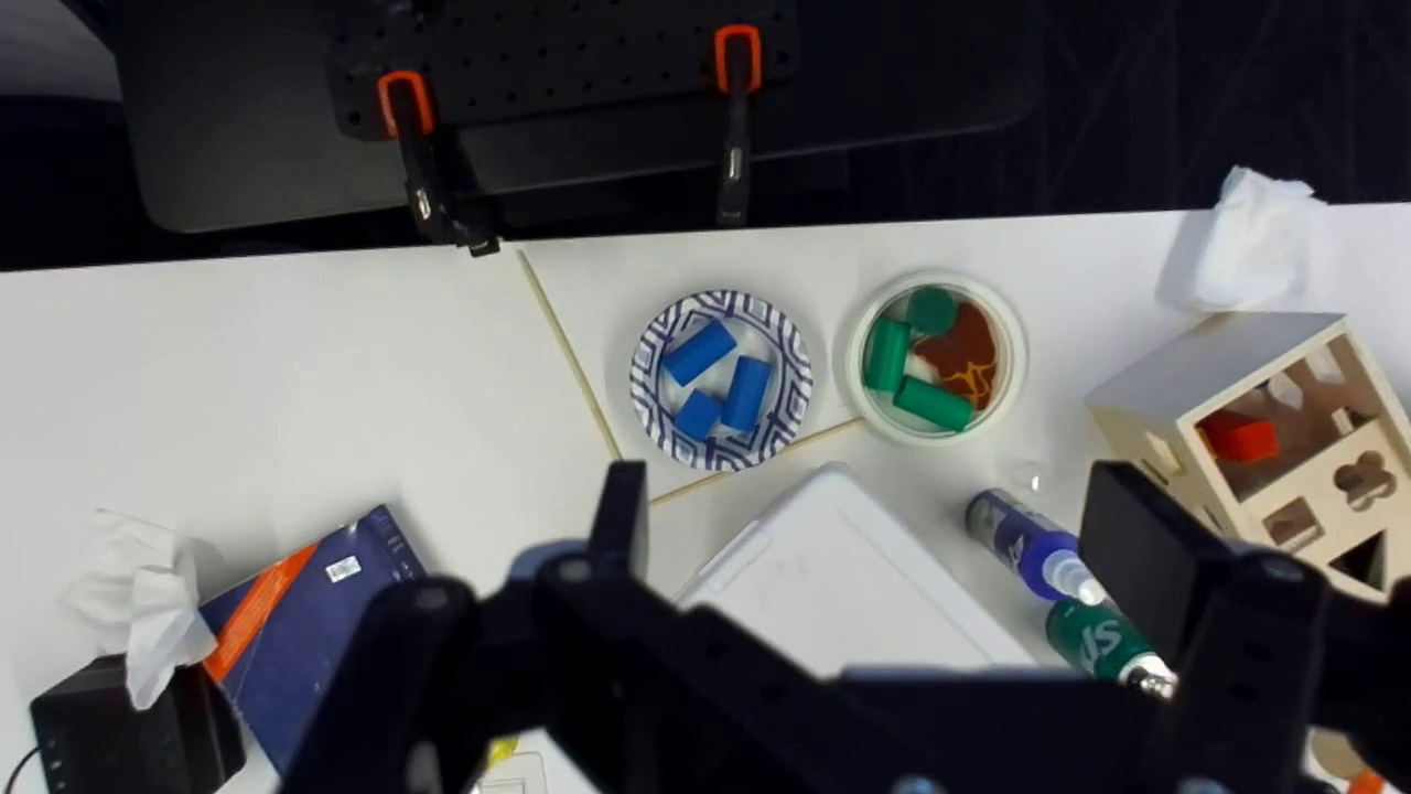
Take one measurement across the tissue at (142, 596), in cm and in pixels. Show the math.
True size ≈ 10.9 cm
Opposite edges: (94, 628), (193, 563)
Size in the image = sqrt((193 - 94)^2 + (628 - 563)^2) = 118 px
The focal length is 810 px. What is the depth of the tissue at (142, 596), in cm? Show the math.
Distance from the camera = focal length * true size / size in the image = 810 * 10.9 / 118 = 74.8 cm
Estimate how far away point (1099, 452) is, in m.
0.737
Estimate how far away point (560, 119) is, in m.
0.545
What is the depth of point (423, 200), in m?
0.523
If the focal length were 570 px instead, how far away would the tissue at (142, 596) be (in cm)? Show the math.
Distance from the camera = focal length * true size / size in the image = 570 * 10.9 / 118 = 52.7 cm
